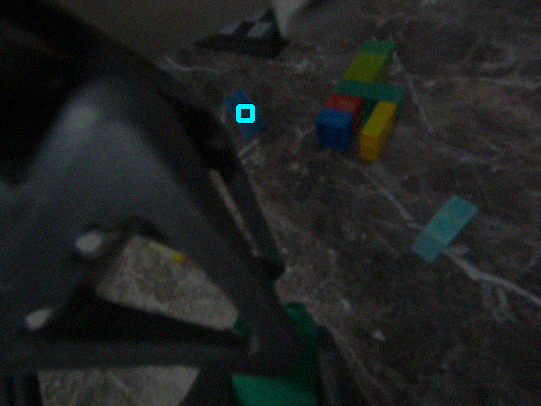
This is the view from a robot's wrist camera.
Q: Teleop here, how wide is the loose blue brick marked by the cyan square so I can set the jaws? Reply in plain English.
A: A gripper closing on the loose blue brick marked by the cyan square needs an opening of about 33mm.
